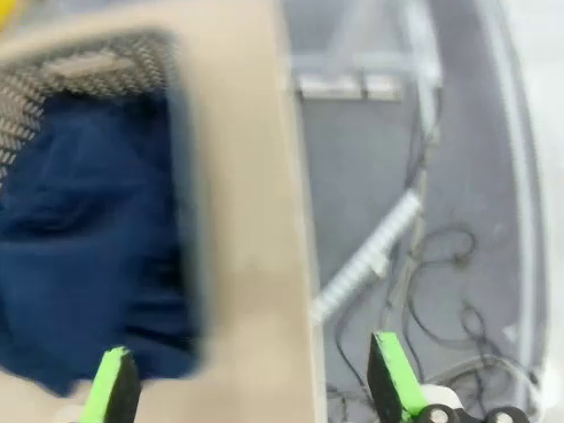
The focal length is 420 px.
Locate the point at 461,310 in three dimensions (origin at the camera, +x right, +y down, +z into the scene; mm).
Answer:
(624, 331, 1328)

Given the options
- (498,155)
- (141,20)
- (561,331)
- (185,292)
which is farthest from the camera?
(498,155)

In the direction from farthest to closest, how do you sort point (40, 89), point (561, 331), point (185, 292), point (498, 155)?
point (498, 155) > point (561, 331) > point (40, 89) > point (185, 292)

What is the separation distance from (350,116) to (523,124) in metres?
0.677

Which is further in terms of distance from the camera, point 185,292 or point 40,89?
point 40,89

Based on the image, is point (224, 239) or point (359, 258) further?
point (359, 258)

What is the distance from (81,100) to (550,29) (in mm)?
1455

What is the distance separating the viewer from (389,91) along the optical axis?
4.518ft

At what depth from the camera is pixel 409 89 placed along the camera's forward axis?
139.8 centimetres

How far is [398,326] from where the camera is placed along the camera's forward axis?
1.315 m

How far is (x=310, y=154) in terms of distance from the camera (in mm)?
1362

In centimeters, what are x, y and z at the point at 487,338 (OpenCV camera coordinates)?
(73.9, 44.1, 132.0)

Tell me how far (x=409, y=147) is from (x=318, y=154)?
1.049 feet

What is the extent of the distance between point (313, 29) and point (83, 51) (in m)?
1.165

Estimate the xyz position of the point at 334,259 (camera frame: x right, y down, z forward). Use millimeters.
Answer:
(168, 154, 1332)

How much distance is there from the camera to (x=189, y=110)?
0.460m

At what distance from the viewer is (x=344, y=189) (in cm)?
135.5

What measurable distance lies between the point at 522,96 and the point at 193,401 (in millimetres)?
1536

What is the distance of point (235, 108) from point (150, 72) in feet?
0.344

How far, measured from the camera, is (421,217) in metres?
1.355

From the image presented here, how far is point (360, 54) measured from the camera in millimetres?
1288

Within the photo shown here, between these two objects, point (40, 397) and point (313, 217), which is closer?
point (40, 397)

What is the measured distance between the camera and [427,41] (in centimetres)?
131.2
